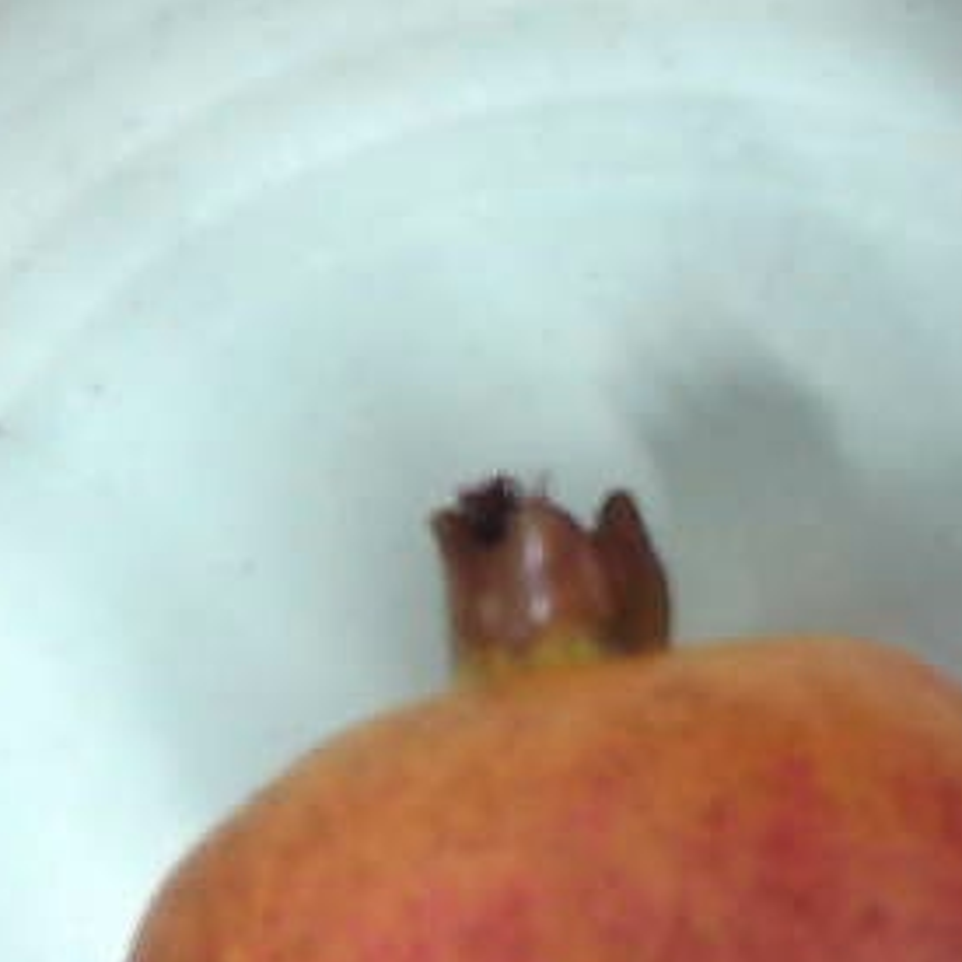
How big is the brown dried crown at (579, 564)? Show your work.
Real size ≈ 1.5 cm
Endpoints: (445, 587), (656, 551)
Size in the image = √((656 − 445)² + (587 − 551)²) = 214 px
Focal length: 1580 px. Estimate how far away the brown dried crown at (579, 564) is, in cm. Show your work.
Depth = focal length × real size / size in the image = 1580 × 1.5 / 214 = 11.1 cm
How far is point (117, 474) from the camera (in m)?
0.149
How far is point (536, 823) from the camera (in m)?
0.089
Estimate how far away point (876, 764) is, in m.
0.094
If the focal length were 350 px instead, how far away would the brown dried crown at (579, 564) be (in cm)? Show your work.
Depth = focal length × real size / size in the image = 350 × 1.5 / 214 = 2.5 cm
